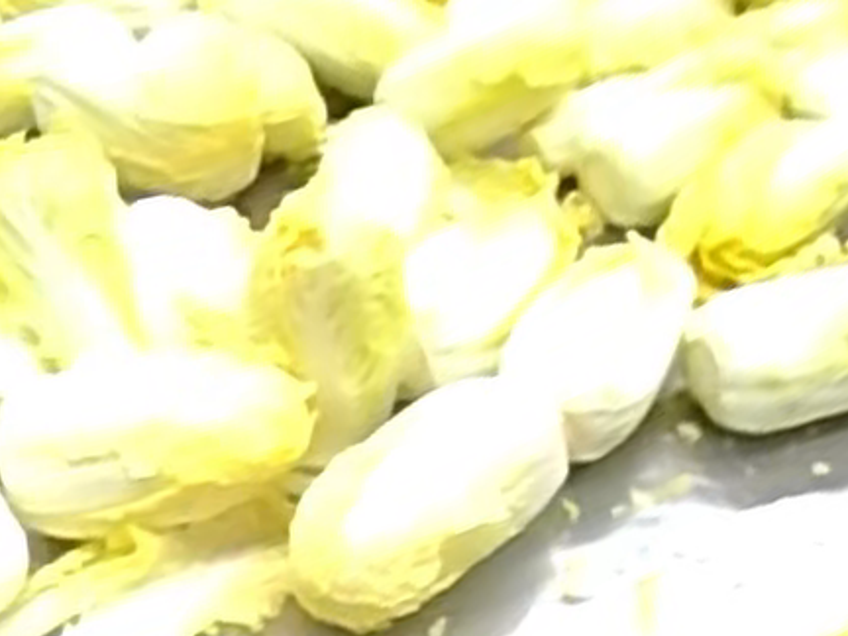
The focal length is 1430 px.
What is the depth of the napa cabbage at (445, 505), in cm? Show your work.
Edges: (291, 591), (557, 403)
True size ≈ 13.8 cm
Size in the image = √((557 − 291)² + (591 − 403)²) = 326 px
Distance from the camera = focal length × true size / size in the image = 1430 × 13.8 / 326 = 60.5 cm
